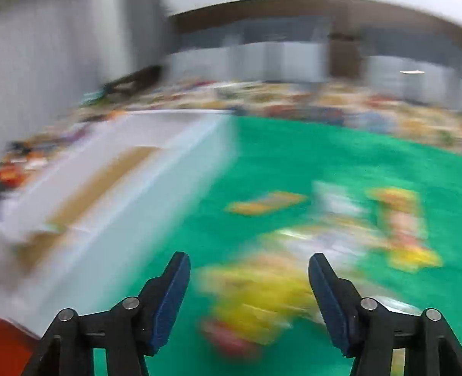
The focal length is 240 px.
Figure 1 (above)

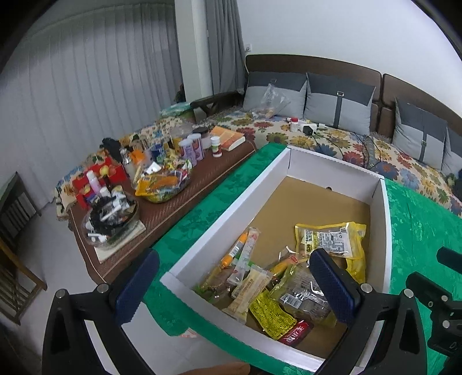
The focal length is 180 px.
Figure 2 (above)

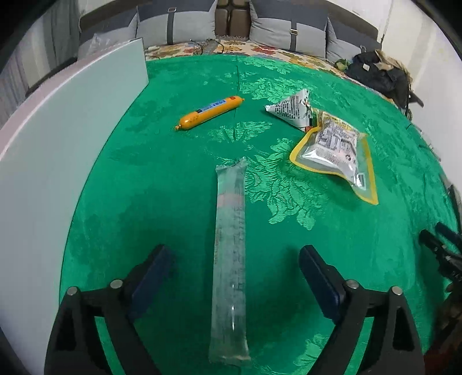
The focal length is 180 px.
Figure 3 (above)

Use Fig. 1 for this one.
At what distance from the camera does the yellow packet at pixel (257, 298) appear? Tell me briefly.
Looks like 24.0cm.
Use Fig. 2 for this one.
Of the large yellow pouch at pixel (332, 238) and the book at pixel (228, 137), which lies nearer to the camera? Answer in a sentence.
The large yellow pouch is nearer the lens.
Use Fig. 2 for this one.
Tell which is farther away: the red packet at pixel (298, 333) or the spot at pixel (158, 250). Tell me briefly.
Looks like the spot at pixel (158, 250).
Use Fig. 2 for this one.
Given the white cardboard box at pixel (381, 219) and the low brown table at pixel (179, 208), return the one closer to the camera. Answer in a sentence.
The white cardboard box is nearer the lens.
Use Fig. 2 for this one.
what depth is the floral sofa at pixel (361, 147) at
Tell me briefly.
87.3cm.
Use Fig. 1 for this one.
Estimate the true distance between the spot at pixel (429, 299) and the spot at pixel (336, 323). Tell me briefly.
Just about 25.9cm.
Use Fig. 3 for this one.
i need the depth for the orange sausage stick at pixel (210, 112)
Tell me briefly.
Close to 18.8cm.
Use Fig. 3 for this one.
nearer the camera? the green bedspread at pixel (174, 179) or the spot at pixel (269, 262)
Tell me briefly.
The spot at pixel (269, 262), by the look of it.
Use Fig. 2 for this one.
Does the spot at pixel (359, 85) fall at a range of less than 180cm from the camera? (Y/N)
Y
